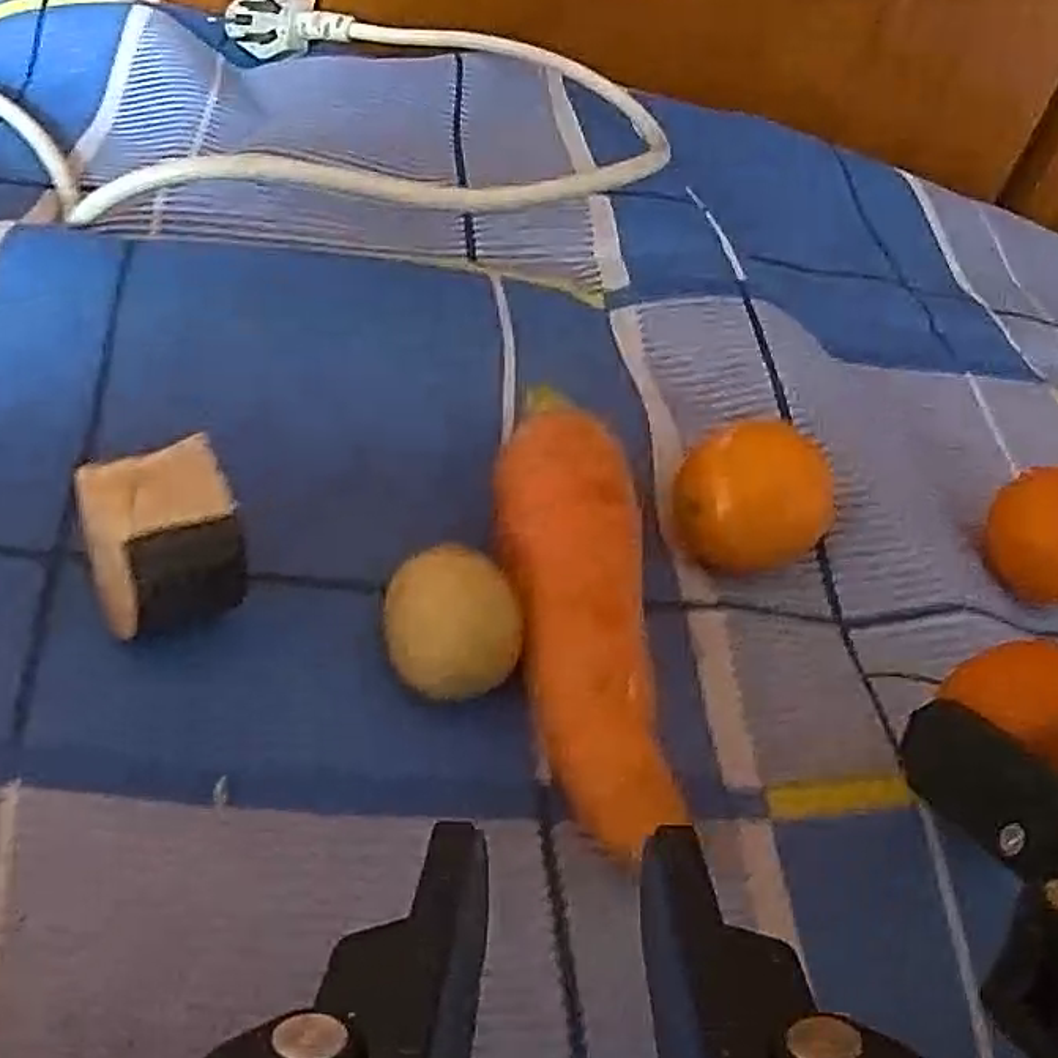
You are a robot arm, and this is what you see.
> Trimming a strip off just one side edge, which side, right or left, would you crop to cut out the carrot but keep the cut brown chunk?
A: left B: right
B: right
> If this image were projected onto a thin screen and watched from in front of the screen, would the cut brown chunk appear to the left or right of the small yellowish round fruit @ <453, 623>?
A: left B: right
A: left
